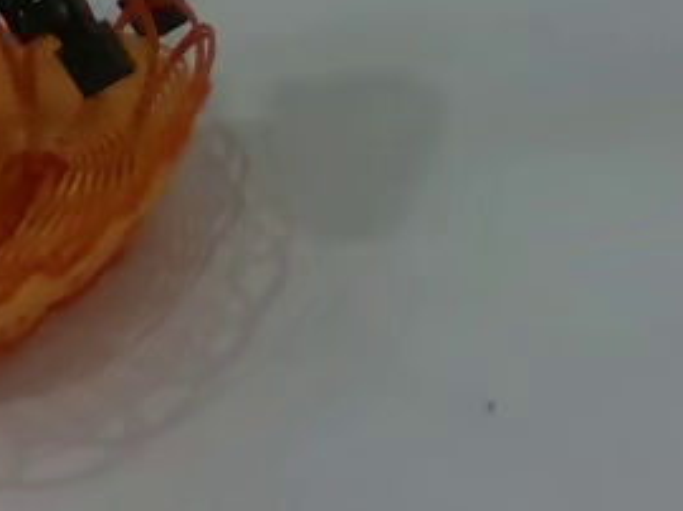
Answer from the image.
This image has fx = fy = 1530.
**Are the camera and the surface at (664,277) separated by more than 92 centimeters? (Y/N)**
N

**Estimate the extra distance from the camera to the surface at (552,54) compared with the surface at (137,469). Answer in a sentence.**
The surface at (552,54) is 18.2 centimeters farther back.

**What is the Euclidean distance between the surface at (664,277) and the surface at (436,82)? Tell me briefly.**
Roughly 12.6 centimeters.

**How do the surface at (537,357) and the surface at (436,82) compare, which is closer to the camera? Answer in a sentence.**
Pretty sure it's the surface at (537,357).

**Looking at this photo, what's the depth of the surface at (454,357)? Tell me briefly.**
Roughly 40.8 centimeters from the viewpoint.

**Estimate depth: the surface at (355,216). Answer in a sentence.**
It's roughly 46.1 centimeters from the lens.

